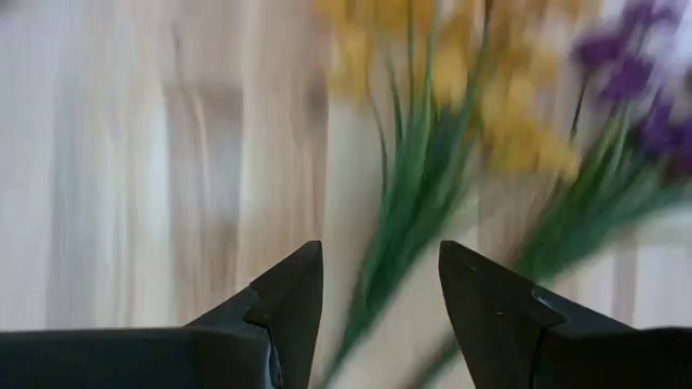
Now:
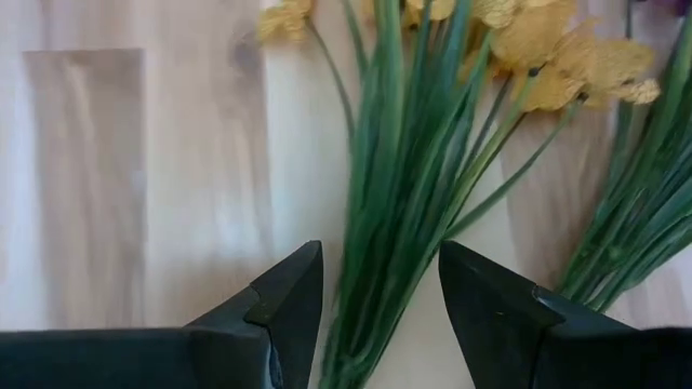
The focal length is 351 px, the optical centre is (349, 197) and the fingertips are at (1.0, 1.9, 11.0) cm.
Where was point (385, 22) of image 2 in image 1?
[421, 95]
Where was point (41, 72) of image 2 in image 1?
[173, 98]
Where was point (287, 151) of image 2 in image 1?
[338, 175]
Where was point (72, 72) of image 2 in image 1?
[197, 101]
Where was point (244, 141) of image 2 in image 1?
[310, 164]
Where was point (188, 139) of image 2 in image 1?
[272, 158]
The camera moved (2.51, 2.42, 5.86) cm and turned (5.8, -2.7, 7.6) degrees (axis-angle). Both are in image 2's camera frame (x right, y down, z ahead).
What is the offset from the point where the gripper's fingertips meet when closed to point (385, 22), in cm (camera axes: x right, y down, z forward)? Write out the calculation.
Same point in image 1: (421, 95)
Lens distortion: small
Corrected for the turn = (421, 95) rotated by (-5.8, 2.7, -7.6) degrees = (425, 122)
Parallax in y = 122 − 22 = 100 px
Pixels from centre = 122 − 197 = -75 px
Depth = (focal length × move down − pixels from centre × move ahead) ÷ parallax = (351 × 2.42 − (-75) × 5.86) ÷ 100 = (849.42 − (-439.5)) ÷ 100 = 1288.92 ÷ 100 = 12.9 cm
Right of the camera = (x − centre x) × depth ÷ focal length = (385 − 349) × 12.9 ÷ 351 = 1.3 cm
Down from the camera = (y − centre y) × depth ÷ focal length = (22 − 197) × 12.9 ÷ 351 = -6.4 cm
Offset = (right, down, depth) − fingertips = (1.3, -6.4, 12.9) − (1.0, 1.9, 11.0) = (0.3, -8.3, 1.9) cm
Between the fingers? no
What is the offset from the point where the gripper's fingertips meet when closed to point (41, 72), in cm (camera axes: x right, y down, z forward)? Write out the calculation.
Same point in image 1: (173, 98)
Lens distortion: small
Corrected for the turn = (173, 98) rotated by (-5.8, 2.7, -7.6) degrees = (188, 159)
Parallax in x = 188 − 41 = 147 px
Pixels from centre = 188 − 349 = -161 px
Depth = (focal length × move right − pixels from centre × move ahead) ÷ parallax = (351 × 2.51 − (-161) × 5.86) ÷ 147 = (881.01 − (-943.46)) ÷ 147 = 1824.47 ÷ 147 = 12.4 cm
Right of the camera = (x − centre x) × depth ÷ focal length = (41 − 349) × 12.4 ÷ 351 = -10.9 cm
Down from the camera = (y − centre y) × depth ÷ focal length = (72 − 197) × 12.4 ÷ 351 = -4.4 cm
Offset = (right, down, depth) − fingertips = (-10.9, -4.4, 12.4) − (1.0, 1.9, 11.0) = (-11.9, -6.3, 1.4) cm
Between the fingers? no
